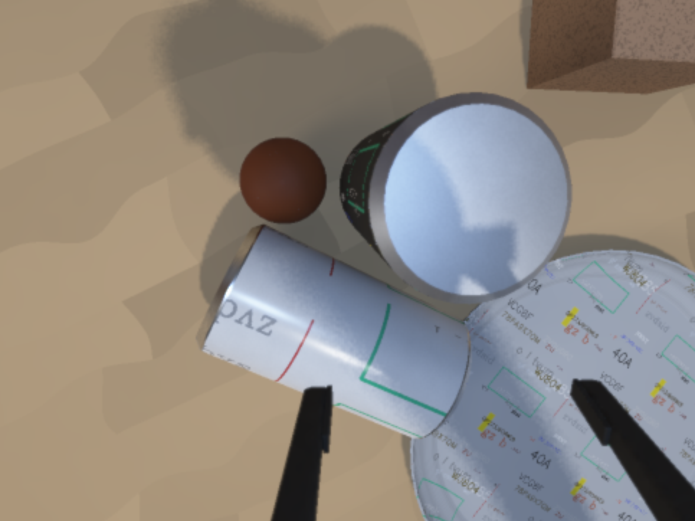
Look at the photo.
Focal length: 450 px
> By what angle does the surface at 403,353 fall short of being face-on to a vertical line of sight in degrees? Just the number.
22
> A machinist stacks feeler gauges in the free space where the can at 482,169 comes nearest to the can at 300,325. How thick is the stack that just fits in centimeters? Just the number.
1.4
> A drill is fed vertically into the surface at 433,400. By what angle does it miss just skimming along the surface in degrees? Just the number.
87
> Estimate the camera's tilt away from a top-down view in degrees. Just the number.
13
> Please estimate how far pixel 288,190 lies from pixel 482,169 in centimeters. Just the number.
10.0
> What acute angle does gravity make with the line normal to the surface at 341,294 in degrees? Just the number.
45
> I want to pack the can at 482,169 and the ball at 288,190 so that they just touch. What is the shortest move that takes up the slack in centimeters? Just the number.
0.8
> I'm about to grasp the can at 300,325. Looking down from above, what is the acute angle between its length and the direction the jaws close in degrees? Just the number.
29
